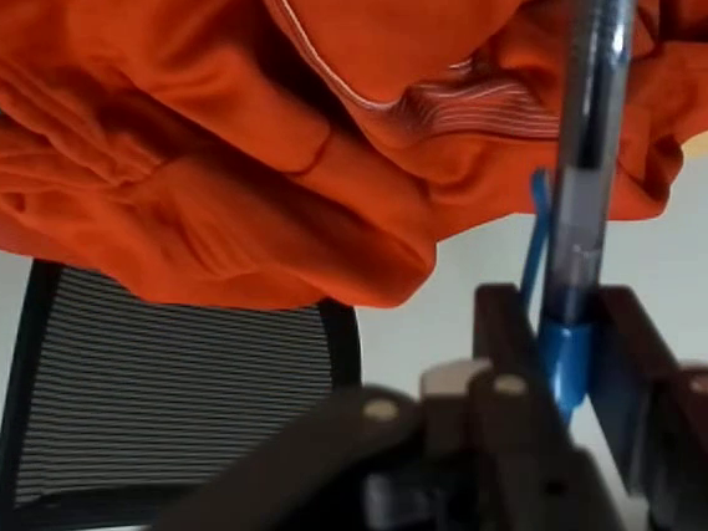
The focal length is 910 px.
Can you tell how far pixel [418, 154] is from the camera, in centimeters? 40.9 cm
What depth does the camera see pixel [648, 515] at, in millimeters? 133 mm
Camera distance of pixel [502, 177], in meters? 0.417 m
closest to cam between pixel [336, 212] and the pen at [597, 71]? the pen at [597, 71]
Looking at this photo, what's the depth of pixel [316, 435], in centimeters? 11.5 cm
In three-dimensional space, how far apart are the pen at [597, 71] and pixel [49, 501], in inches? 32.2 in
